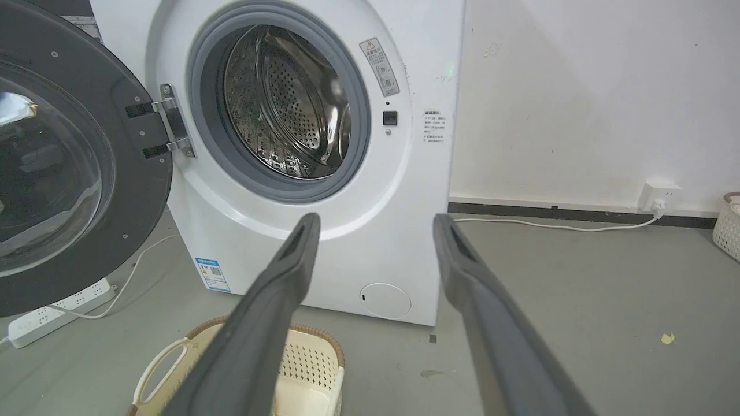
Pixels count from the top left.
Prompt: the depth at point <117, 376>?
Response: 586 millimeters

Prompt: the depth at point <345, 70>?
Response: 413 millimeters

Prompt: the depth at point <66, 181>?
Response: 425 millimeters

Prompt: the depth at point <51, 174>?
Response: 407 millimeters

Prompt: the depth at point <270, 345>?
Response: 67 millimeters

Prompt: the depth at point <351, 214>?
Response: 537 millimeters

